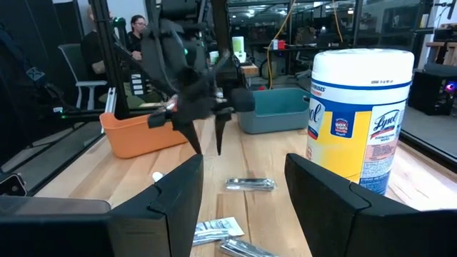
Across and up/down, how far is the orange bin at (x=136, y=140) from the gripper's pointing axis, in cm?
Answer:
21.2 cm left and 14.3 cm down.
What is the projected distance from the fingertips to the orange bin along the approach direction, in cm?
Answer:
Roughly 36.6 cm.
